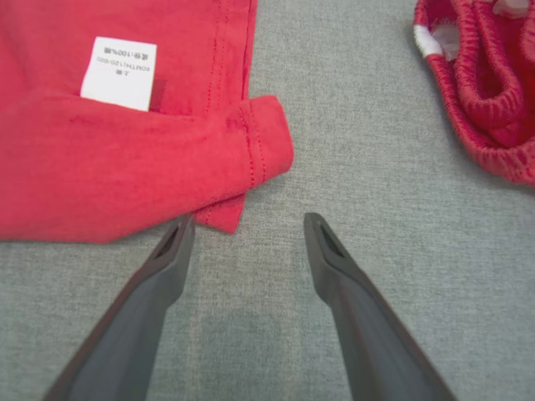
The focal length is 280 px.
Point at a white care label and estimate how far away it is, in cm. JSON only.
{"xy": [118, 78], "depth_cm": 11.6}
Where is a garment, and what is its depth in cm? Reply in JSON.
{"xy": [22, 162], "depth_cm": 10.8}
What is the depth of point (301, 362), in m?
0.11
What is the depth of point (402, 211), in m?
0.13
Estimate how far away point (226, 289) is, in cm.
11.7
